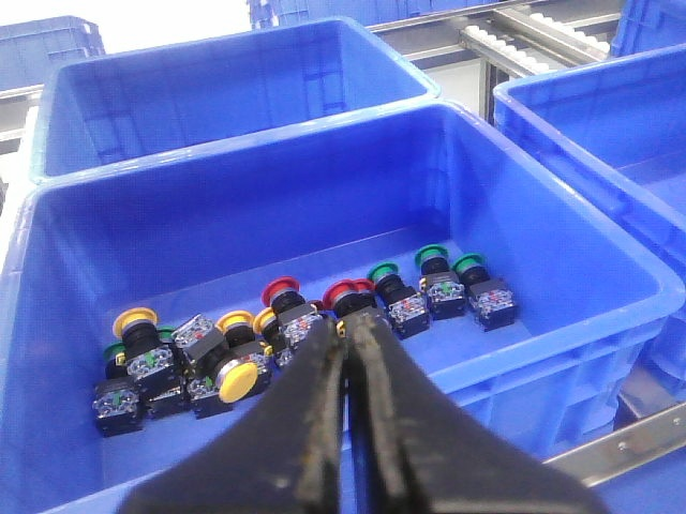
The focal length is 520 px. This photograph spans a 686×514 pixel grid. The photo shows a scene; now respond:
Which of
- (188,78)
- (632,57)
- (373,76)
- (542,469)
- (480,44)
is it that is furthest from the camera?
(480,44)

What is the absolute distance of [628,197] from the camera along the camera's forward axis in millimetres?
418

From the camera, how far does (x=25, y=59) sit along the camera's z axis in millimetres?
1311

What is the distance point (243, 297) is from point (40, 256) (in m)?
0.203

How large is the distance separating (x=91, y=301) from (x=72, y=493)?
0.715 ft

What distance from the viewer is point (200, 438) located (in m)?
0.448

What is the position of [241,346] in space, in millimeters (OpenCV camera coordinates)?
(-94, 105, 486)

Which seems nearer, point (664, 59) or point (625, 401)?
point (625, 401)

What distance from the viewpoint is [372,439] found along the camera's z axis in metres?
0.074

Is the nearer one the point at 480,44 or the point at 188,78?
the point at 188,78

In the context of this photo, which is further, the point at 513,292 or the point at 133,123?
the point at 133,123

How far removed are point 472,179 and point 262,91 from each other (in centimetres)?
40.8

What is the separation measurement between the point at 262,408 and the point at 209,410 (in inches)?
16.43

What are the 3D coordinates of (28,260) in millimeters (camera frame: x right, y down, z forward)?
(-238, 21, 400)

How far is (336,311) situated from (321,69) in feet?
1.529

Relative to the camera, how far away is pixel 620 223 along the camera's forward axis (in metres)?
0.439

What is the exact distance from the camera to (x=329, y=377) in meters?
0.090

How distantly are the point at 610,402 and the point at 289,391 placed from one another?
39.3cm

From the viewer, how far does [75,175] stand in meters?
0.481

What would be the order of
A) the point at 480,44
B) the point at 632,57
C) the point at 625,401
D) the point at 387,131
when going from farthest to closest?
the point at 480,44 → the point at 632,57 → the point at 387,131 → the point at 625,401

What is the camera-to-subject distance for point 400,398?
75 millimetres

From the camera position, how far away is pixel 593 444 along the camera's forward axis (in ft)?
1.282

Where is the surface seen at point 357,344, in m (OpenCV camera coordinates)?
(0.003, 0.022, 0.102)
